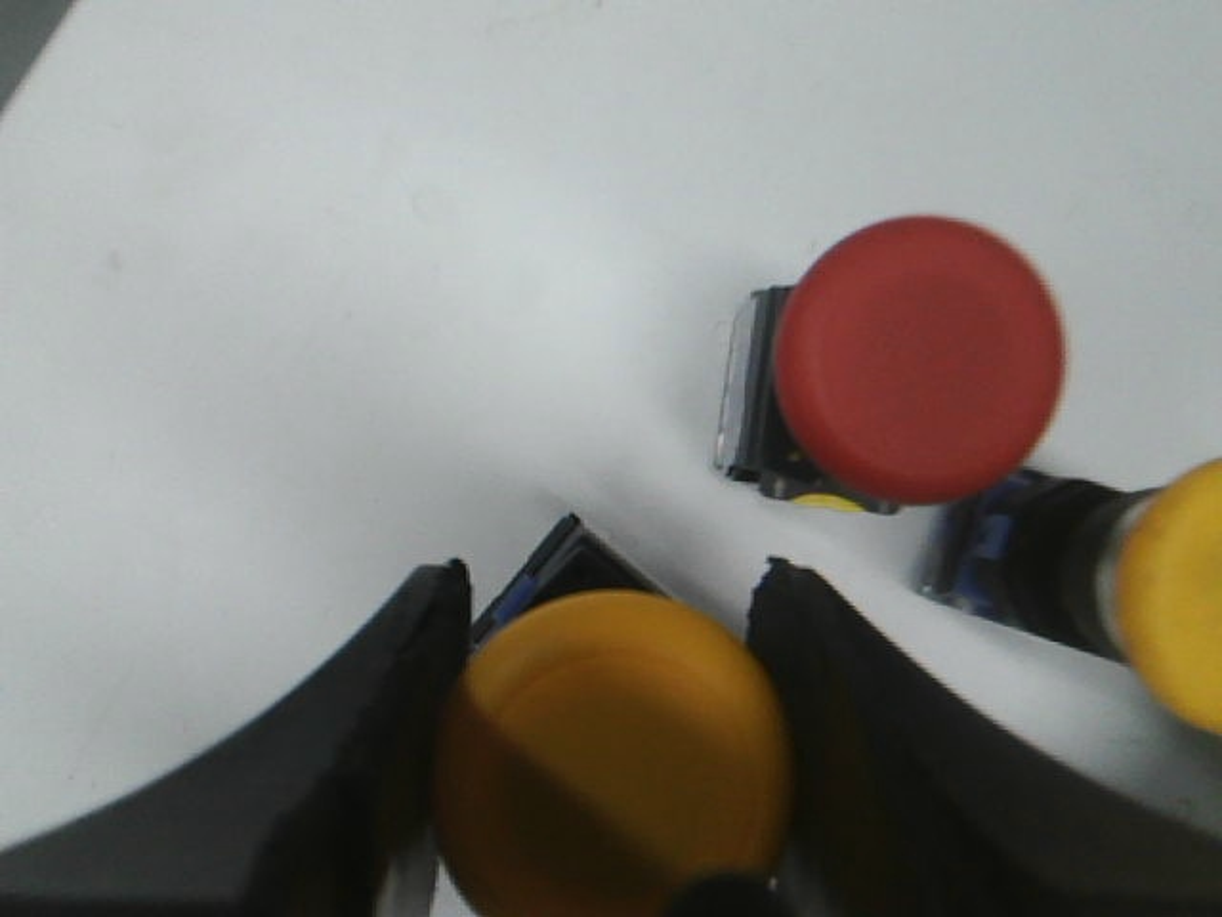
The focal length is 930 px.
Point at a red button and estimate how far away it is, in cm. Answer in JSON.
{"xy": [919, 362], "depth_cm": 12.1}
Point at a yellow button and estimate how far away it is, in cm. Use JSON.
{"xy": [613, 744], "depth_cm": 10.6}
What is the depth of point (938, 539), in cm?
19.8
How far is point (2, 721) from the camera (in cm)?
18.8
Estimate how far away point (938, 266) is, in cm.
12.1
